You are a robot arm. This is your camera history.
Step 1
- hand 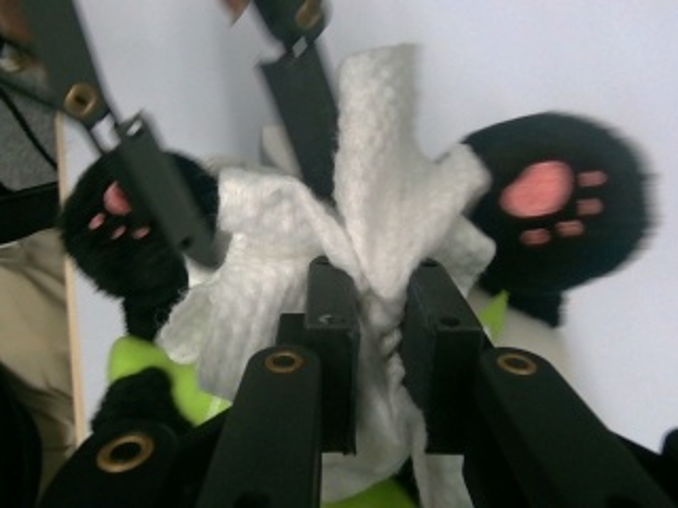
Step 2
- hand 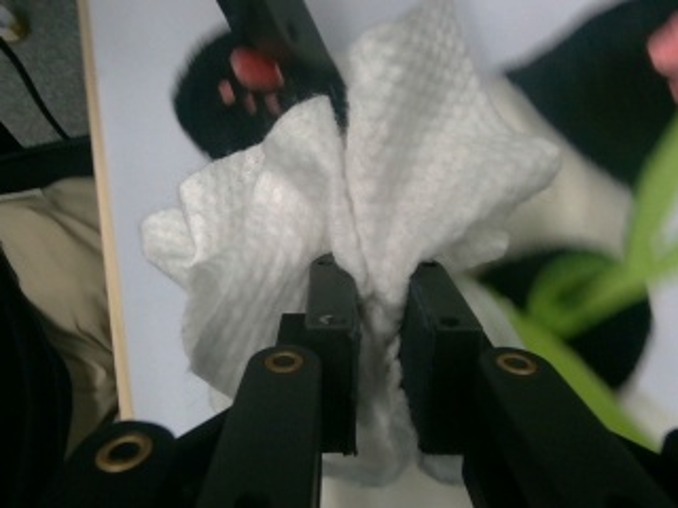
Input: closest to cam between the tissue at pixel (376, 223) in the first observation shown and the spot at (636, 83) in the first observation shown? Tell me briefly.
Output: The tissue at pixel (376, 223) in the first observation shown is closer.
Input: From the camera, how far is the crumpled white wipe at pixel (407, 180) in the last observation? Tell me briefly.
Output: 3.8 inches or so.
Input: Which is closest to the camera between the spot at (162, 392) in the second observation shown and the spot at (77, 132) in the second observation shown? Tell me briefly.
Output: The spot at (162, 392) in the second observation shown.
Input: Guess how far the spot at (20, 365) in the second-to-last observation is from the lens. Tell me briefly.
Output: I'd say 12.1 inches.
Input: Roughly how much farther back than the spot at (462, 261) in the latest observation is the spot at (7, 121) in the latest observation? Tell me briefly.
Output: Close to 33.0 inches.
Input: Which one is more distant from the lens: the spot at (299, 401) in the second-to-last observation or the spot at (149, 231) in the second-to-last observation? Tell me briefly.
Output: Probably the spot at (149, 231) in the second-to-last observation.
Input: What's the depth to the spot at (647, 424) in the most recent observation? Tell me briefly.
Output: About 8.5 inches from the camera.
